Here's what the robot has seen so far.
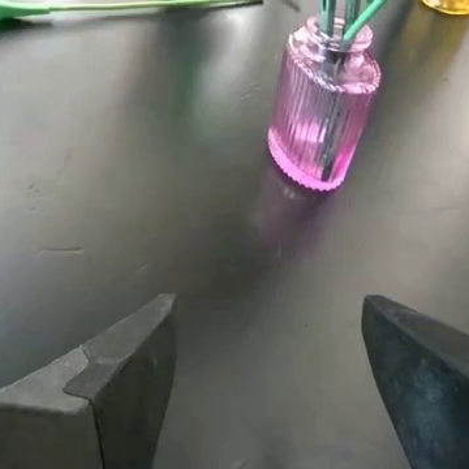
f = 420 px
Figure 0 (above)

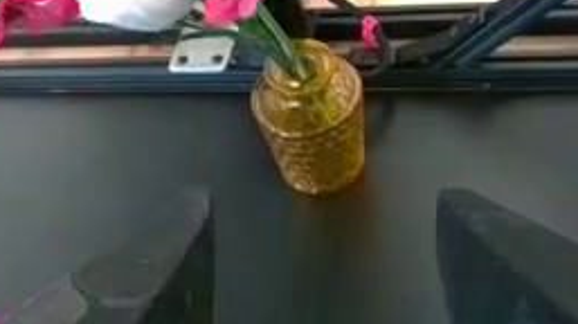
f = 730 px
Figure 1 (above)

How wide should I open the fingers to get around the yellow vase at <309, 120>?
0.069 meters

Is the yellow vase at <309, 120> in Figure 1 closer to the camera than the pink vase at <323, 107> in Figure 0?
Nope

